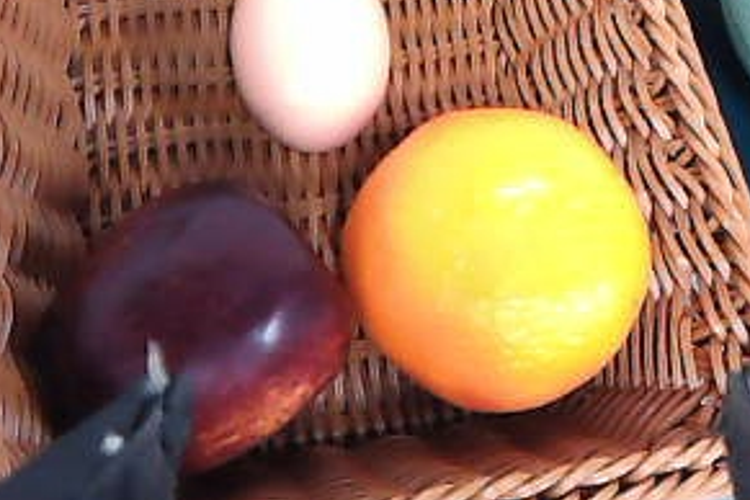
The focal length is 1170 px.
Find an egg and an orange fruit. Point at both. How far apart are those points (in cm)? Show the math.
Egg: pixel (310, 21), depth ≈ 31.0 cm
Orange fruit: pixel (493, 240), depth ≈ 27.2 cm
Gap in the image plane ≈ 7.2 cm
Depth gap = 31.0 - 27.2 = 3.8 cm
Distance = √(gap in the image plane² + depth gap²) = √(7.2² + 3.8²) = 8.1 cm
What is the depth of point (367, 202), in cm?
28.9
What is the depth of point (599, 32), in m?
0.34
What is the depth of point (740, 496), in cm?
11.9
